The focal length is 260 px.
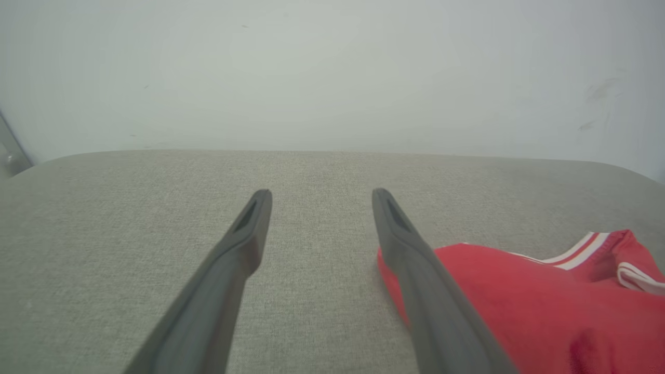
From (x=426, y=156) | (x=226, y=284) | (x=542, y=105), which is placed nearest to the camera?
(x=226, y=284)

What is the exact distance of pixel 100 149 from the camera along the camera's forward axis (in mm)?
575

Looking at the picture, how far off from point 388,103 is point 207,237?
1.542ft

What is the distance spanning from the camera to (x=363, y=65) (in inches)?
20.45

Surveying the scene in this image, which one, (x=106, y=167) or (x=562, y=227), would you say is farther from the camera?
(x=106, y=167)

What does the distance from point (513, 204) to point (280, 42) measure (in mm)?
472

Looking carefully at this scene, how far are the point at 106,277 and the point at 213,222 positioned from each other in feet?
0.30

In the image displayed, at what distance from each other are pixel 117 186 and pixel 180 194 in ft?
0.27

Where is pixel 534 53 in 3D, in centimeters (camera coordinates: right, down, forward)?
(44.7, -27.5, 53.5)

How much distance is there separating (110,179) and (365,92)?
46.4 cm

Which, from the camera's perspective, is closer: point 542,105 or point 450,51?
point 450,51

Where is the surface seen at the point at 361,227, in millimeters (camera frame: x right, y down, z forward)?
(31, 49, 256)

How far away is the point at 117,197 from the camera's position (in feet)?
0.90

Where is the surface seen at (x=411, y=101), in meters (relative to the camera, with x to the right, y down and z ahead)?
(0.183, -0.175, 0.570)

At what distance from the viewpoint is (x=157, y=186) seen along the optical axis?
296 mm

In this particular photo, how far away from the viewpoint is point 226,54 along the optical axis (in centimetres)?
48.8

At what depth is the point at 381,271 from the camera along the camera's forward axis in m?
0.21

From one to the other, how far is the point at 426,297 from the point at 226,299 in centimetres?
5.1

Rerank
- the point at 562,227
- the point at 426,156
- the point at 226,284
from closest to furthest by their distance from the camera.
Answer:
1. the point at 226,284
2. the point at 562,227
3. the point at 426,156

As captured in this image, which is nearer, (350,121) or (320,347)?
(320,347)

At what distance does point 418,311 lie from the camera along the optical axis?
0.207 feet

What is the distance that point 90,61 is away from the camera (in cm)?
47.3

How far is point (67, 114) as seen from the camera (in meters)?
0.52
